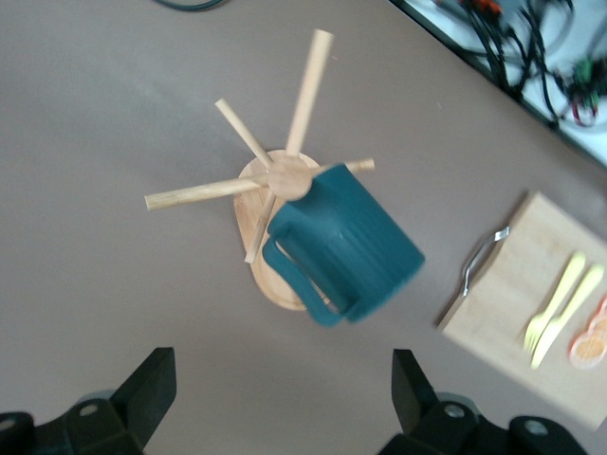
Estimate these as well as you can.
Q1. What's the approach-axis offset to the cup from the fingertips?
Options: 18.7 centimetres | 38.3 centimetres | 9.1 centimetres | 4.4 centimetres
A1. 9.1 centimetres

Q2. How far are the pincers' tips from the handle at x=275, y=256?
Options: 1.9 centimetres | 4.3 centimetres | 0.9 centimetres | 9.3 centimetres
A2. 9.3 centimetres

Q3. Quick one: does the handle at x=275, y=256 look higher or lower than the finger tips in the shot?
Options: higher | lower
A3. higher

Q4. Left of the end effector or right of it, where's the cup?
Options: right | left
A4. right

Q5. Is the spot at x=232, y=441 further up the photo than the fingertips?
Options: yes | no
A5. no

